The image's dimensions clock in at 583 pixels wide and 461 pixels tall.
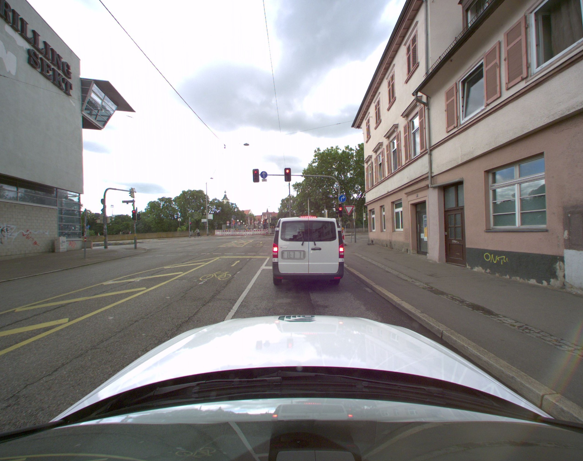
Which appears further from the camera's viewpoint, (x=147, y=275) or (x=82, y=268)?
(x=82, y=268)

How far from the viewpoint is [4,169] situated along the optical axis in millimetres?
12240

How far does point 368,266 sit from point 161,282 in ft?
23.1

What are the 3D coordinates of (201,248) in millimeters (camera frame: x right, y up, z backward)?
(-6897, -1377, -17109)

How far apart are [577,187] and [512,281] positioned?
2.50 meters

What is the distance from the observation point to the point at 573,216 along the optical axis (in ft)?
15.2

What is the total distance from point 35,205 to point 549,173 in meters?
25.1

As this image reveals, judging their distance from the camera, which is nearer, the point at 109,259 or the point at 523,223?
the point at 523,223

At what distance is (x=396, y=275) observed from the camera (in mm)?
6976

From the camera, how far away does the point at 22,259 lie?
44.1 ft

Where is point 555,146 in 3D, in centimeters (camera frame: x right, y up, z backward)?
(589, 184, -493)

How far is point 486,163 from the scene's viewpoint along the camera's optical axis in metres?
6.68

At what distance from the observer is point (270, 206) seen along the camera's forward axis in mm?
40686

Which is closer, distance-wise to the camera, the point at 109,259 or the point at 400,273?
the point at 400,273

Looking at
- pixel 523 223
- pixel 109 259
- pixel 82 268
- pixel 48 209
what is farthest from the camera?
pixel 48 209

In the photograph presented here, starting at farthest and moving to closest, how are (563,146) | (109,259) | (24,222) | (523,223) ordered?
(24,222) → (109,259) → (523,223) → (563,146)

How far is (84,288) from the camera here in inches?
240

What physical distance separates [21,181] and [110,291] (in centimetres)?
1595

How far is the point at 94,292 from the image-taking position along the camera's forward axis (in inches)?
225

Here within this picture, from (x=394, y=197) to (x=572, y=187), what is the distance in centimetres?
868

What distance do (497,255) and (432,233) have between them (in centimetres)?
310

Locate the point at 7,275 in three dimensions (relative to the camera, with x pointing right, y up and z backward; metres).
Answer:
(-11.20, -1.76, -8.91)

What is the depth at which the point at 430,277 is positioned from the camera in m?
6.66
